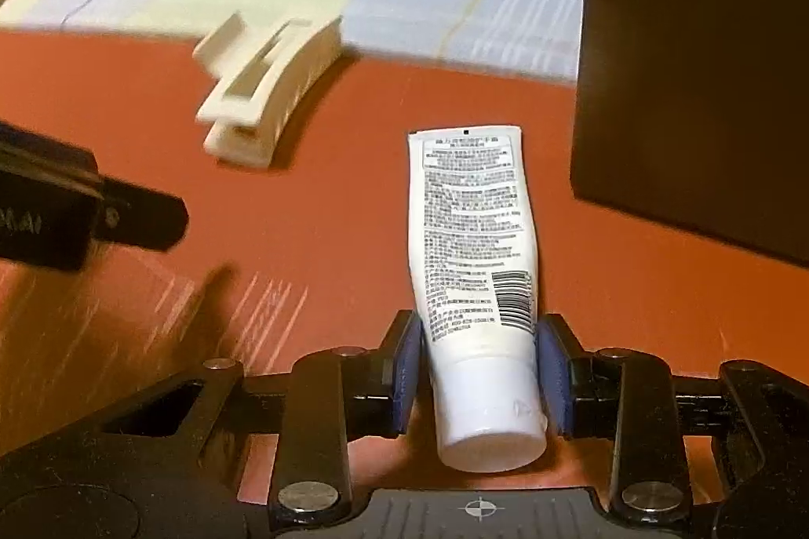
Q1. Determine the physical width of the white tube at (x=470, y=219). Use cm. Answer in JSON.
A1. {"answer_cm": 3.0}

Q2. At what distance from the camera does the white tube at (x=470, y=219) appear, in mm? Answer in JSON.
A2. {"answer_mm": 170}

